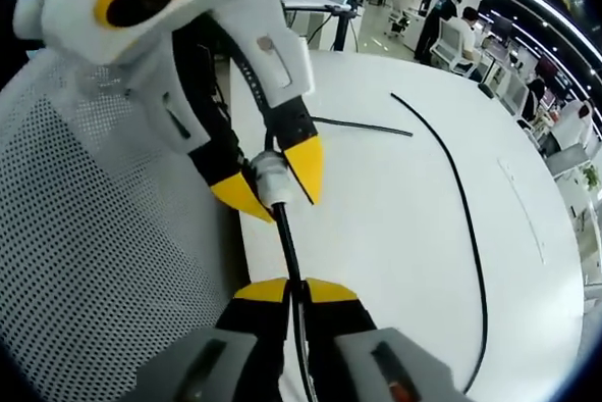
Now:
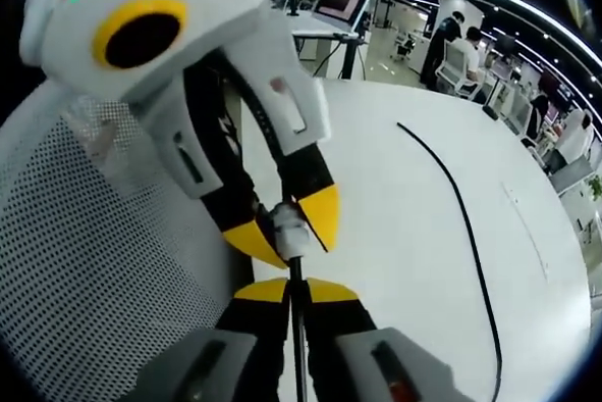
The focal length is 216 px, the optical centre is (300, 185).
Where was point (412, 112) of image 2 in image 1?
[405, 84]
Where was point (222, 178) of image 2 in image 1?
[209, 132]
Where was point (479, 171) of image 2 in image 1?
[474, 145]
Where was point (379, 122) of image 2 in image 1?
[372, 92]
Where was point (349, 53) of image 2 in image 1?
[342, 26]
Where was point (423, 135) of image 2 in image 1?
[417, 106]
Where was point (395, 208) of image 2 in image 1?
[390, 176]
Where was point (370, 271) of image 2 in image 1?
[365, 239]
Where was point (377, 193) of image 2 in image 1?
[370, 160]
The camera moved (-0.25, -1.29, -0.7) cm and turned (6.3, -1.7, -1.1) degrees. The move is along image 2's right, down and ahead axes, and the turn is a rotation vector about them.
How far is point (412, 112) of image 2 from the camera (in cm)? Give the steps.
In image 1: (405, 84)
Lens distortion: too large to triangulate
Estimated depth: about 49.9 cm
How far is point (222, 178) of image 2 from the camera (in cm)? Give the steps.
In image 1: (209, 132)
Lens distortion: too large to triangulate
Estimated depth: about 10.4 cm
